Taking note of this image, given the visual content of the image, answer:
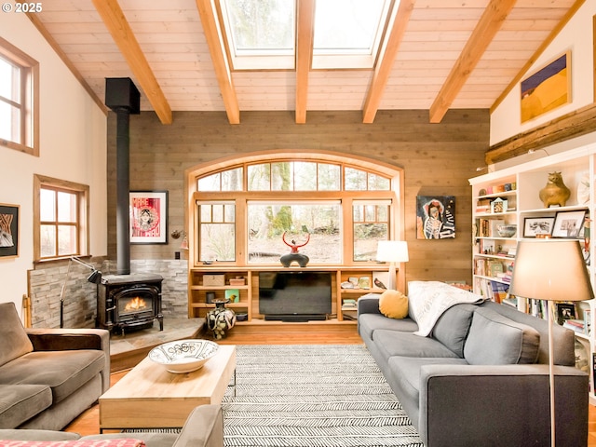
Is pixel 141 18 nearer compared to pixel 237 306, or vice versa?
pixel 141 18

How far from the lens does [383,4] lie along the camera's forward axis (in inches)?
137

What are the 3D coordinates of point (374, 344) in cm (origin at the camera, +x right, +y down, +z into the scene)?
(71, 112, 317)

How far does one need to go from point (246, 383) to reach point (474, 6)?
165 inches

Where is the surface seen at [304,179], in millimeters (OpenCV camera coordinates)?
(105, -665, 5137)

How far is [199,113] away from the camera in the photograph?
4.78 meters

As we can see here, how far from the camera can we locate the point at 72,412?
2471 mm

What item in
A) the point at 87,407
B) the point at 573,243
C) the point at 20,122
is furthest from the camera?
the point at 20,122

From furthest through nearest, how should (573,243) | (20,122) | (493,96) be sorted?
(493,96) → (20,122) → (573,243)

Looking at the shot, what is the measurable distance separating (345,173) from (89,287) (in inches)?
150

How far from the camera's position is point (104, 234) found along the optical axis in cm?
468

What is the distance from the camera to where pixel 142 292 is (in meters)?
4.16

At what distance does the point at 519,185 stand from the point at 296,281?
2970 mm

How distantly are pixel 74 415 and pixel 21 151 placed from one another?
8.08 feet

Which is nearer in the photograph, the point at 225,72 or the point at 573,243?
the point at 573,243

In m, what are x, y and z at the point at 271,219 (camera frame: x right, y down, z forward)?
(-0.40, -0.06, 5.15)

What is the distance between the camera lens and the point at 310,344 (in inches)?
169

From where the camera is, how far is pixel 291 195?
199 inches

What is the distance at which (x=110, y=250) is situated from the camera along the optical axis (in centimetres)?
472

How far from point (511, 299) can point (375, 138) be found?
8.63ft

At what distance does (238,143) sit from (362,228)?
219 cm

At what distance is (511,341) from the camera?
2.13 m

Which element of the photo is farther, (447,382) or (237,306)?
(237,306)
